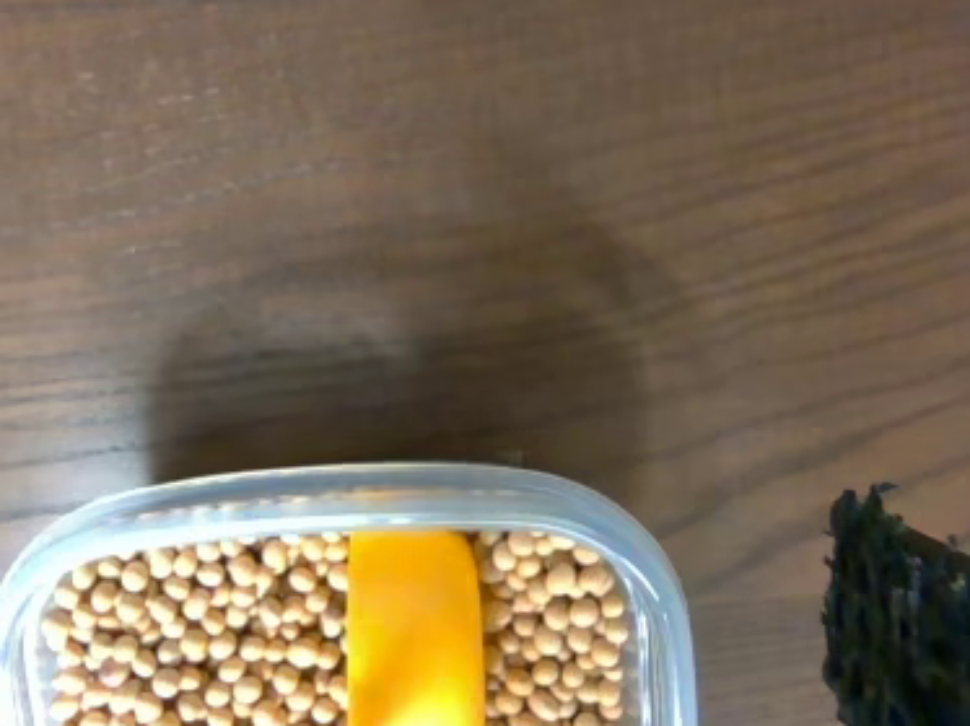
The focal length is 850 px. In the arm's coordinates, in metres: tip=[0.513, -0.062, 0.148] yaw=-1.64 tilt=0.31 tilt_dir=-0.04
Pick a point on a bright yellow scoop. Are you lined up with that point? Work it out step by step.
Bright yellow scoop: at (416, 595)
Going straight down, the gripper lands at: (384, 367)
Offset right in the image ~ 0.008 m
Offset up in the image ~ -0.040 m
Image right, in the arm's axes = (cos(yaw), sin(yaw)) = (cos(-1.64), sin(-1.64)) = (-0.069, -0.998)
Image up, in the arm's axes = (-sin(yaw), cos(yaw)) = (0.998, -0.069)
Move = offset right * image right + offset up * image up = 0.008 * (-0.069, -0.998) + (-0.040) * (0.998, -0.069) = (-0.040, -0.005) m
New position = tip + move = (0.513, -0.062) + (-0.040, -0.005) = (0.473, -0.067) m
Distance to move = sqrt((-0.040)**2 + (-0.005)**2) = 0.040 m
Lined up (within 0.02 m)? 0.040 >= 0.02, so no
